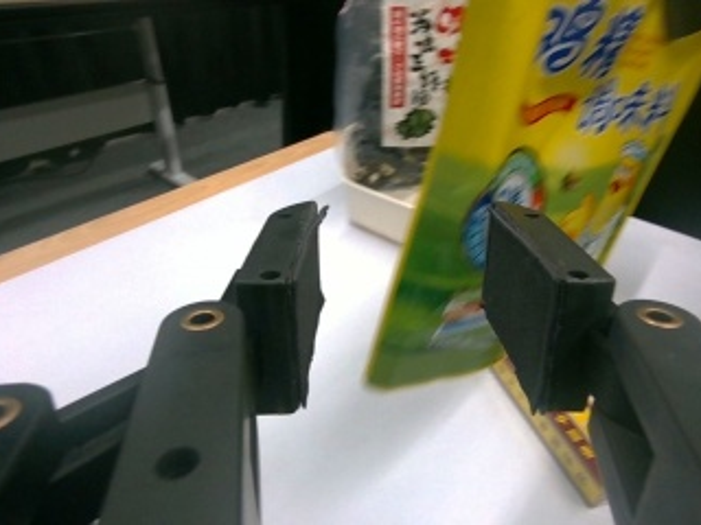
Can you see whether pixel (410, 187) or the pouch at (522, 132) is farther from the camera? -> Pixel (410, 187).
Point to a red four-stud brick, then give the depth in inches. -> This image doesn't seem to have a red four-stud brick in it.
